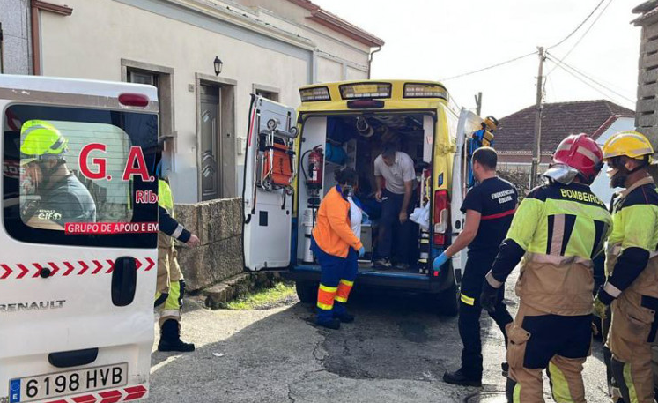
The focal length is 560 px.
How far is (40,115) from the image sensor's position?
9.23 feet

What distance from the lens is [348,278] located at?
19.7 ft

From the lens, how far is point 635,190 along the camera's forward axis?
11.7 feet

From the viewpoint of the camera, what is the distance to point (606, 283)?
139 inches

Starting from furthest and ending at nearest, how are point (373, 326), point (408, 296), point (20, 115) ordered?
1. point (408, 296)
2. point (373, 326)
3. point (20, 115)

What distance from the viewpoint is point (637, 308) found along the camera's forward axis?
355 centimetres

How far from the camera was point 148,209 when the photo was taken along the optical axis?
10.3 ft

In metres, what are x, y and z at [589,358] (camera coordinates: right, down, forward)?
(2.41, 1.45, 5.22)

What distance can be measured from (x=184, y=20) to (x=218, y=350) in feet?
21.4

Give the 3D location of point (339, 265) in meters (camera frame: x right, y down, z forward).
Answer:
(0.11, 0.67, 5.84)

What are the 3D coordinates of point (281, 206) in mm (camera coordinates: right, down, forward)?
(-528, 58, 6249)

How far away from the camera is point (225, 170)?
436 inches

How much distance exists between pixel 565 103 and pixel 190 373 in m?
37.4

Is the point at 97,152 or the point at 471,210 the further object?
the point at 471,210

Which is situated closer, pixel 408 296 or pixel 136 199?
pixel 136 199

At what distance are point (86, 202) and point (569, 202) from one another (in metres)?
2.72

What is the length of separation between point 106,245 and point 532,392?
102 inches

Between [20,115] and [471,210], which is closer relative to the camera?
[20,115]

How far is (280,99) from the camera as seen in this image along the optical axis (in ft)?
41.0

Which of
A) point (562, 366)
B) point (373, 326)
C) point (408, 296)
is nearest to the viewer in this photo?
point (562, 366)

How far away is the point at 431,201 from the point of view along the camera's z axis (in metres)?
5.85

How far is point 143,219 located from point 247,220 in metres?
2.63

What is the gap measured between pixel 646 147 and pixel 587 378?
2.13m
